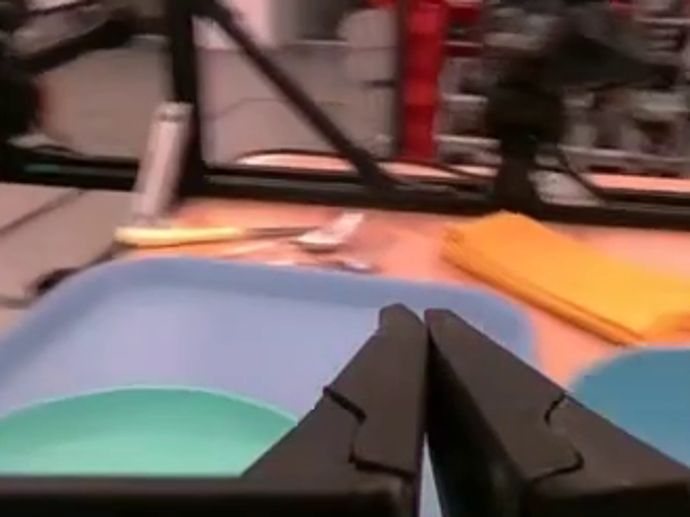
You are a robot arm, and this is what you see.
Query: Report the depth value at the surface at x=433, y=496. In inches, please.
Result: Depth: 13.3 in.
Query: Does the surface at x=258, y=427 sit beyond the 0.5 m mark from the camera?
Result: No
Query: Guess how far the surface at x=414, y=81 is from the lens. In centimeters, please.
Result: Maybe 251.2 cm.
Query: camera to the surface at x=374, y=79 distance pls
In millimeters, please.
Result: I'd estimate 2648 mm.
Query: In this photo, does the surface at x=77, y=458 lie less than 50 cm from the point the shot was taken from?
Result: Yes
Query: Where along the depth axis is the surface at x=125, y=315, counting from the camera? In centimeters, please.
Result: Close to 50.0 cm.
